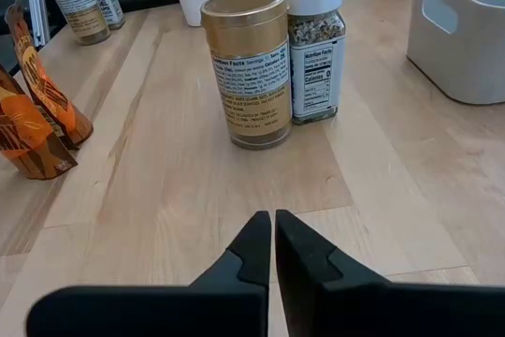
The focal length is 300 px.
> Rotate the picture so its right edge becomes the top. Is the packets at pixel (21, 103) now above or below the jar?
1) below 2) above
1)
> Would the tub at pixel (479, 61) have to move rightward in the picture to reach its centre?
1) yes 2) no
2)
> Choose true or false: the jar is to the left of the packets at pixel (21, 103).
1) false 2) true
1)
> Suppose the tub at pixel (479, 61) gets nudged to the left in the picture; would it end up more centred?
1) yes 2) no
1)
